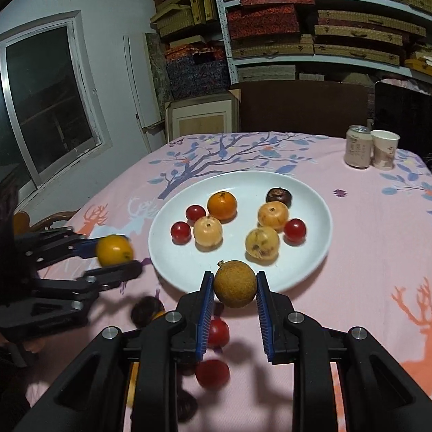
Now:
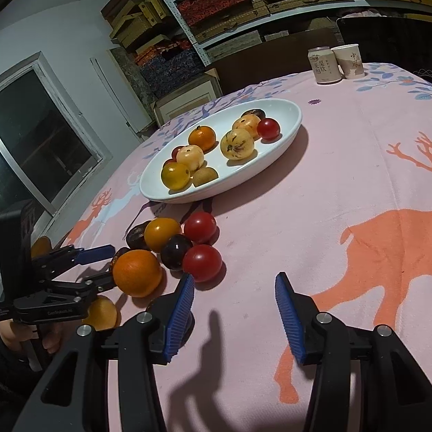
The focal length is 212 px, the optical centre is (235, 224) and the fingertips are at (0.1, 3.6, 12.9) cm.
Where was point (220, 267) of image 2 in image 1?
[226, 381]
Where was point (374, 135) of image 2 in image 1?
[385, 267]
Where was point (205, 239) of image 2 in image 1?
[218, 345]
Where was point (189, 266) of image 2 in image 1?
[200, 376]
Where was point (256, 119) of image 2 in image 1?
[286, 211]
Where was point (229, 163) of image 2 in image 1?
[249, 256]
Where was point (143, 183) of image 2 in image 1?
[152, 238]
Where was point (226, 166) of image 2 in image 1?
[245, 259]
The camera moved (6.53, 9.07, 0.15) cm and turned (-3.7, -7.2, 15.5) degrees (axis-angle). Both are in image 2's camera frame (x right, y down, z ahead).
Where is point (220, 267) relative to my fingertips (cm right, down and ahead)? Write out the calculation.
In image 1: (226, 381)
Lens distortion: too large to triangulate
Depth ~ 16.1 cm
Right of the camera = (x - centre x) * depth / focal length = (220 - 235) * 16.1 / 212 = -1.1 cm
Down from the camera = (y - centre y) * depth / focal length = (267 - 224) * 16.1 / 212 = 3.3 cm
Offset = (right, down, depth) - fingertips = (-1.1, 3.3, 16.1) - (0.1, 3.6, 12.9) = (-1.2, -0.3, 3.2) cm
If I closed now, would that point be between the fingertips? no
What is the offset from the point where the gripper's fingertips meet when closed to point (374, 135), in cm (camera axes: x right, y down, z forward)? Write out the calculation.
In image 1: (385, 267)
Lens distortion: too large to triangulate
Depth ~ 19.1 cm
Right of the camera ~ 16.2 cm
Down from the camera ~ -10.4 cm
Offset = (right, down, depth) - fingertips = (16.2, -10.4, 19.1) - (0.1, 3.6, 12.9) = (16.1, -14.0, 6.2) cm
If I closed now, would that point be between the fingertips? no
